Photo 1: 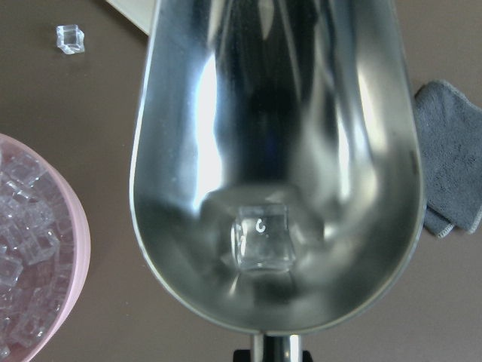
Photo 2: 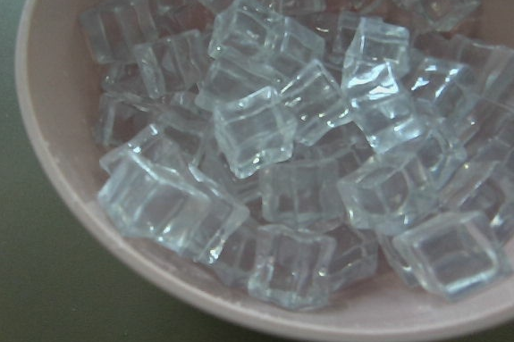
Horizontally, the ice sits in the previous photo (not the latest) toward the left.
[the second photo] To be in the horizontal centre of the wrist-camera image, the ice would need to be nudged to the left.
